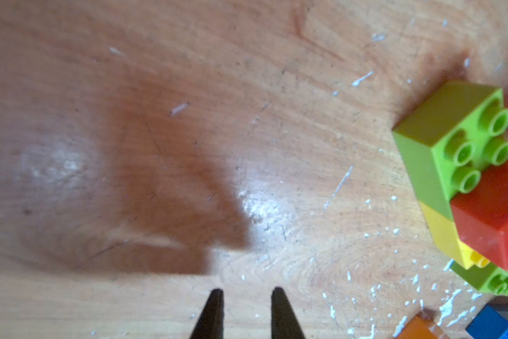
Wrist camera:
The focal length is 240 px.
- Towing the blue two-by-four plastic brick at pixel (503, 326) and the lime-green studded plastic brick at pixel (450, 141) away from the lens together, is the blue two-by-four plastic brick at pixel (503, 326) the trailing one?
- no
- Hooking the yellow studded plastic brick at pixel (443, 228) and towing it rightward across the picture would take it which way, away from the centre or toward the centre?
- away from the centre
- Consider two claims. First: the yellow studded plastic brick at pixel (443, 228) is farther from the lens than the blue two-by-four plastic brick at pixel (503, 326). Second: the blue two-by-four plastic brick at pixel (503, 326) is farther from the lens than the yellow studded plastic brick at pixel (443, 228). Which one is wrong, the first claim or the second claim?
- the first claim
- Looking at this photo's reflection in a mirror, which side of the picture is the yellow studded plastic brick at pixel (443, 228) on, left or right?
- left
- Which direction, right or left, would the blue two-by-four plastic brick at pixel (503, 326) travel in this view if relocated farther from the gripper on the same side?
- right
